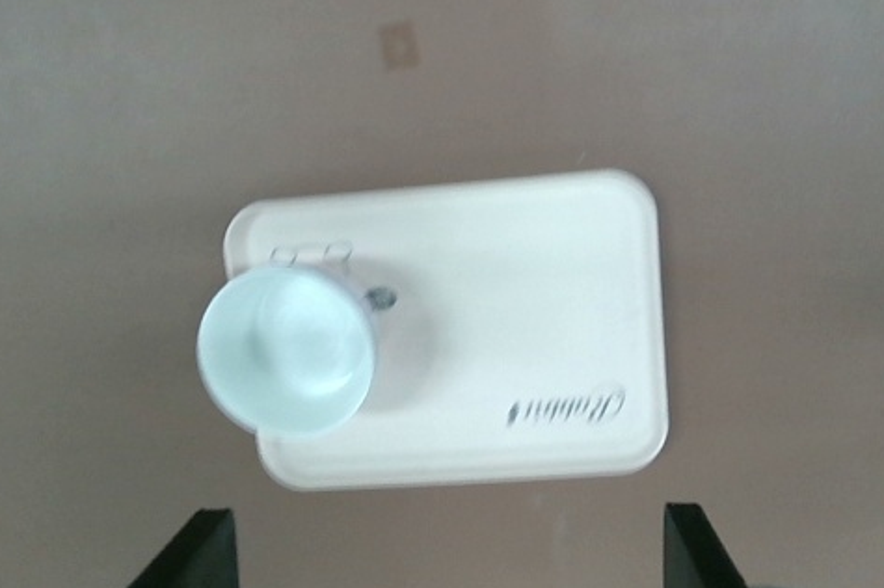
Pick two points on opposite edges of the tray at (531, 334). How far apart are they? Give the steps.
Actual span: about 22.6 cm
Edges: (437, 186), (455, 483)
Apparent span = sqrt((455 - 437)^2 + (483 - 186)^2) = 298 px
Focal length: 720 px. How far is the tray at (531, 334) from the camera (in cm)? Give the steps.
Distance from the camera = focal length * actual span / apparent span = 720 * 22.6 / 298 = 54.6 cm
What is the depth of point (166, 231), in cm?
52.5
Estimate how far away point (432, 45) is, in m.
0.486
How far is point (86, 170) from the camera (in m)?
0.519
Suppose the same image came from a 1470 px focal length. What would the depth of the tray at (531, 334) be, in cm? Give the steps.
Distance from the camera = focal length * actual span / apparent span = 1470 * 22.6 / 298 = 111.5 cm
